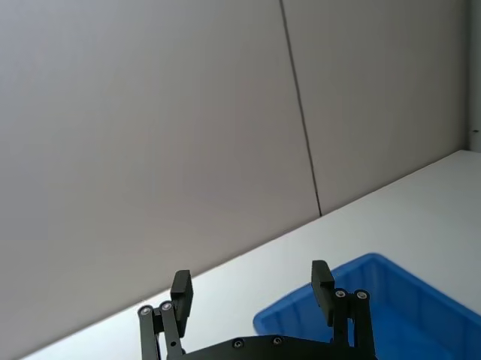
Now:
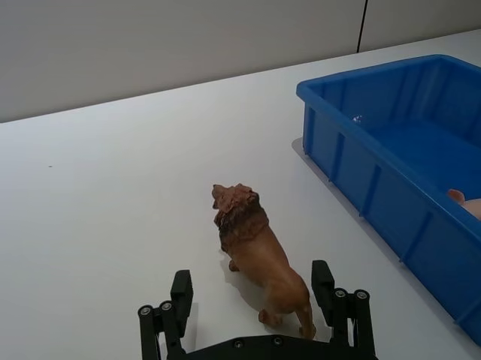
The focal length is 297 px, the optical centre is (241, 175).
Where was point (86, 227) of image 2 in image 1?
out of view
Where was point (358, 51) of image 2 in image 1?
[321, 214]
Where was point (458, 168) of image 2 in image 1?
out of view
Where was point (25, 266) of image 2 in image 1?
out of view
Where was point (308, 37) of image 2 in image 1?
[273, 217]
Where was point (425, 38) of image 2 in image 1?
[377, 187]
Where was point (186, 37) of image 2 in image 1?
[168, 249]
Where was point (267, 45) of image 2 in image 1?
[239, 234]
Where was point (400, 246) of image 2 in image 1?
out of view
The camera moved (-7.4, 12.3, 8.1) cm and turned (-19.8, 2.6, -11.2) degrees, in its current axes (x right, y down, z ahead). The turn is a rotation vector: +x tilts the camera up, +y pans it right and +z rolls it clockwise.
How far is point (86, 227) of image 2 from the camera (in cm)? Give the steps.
Same point in image 1: out of view, so can't triangulate
Depth by eye ≈ 25.0 cm
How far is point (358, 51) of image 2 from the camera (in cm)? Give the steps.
Same point in image 1: (321, 214)
Lens distortion: small
With the camera's turn undone = (321, 214) rotated by (19.8, -2.6, 11.2) degrees = (308, 125)
Shift in y = 125 - 51 = 74 px
Pixels from centre = 125 - 175 = -50 px
Depth = (focal length · move down - pixels from centre · move ahead) / shift = (297 · 12.3 - (-50) · 8.1) / 74 = (3653.1 - (-405)) / 74 = 4058.1 / 74 = 54.8 cm
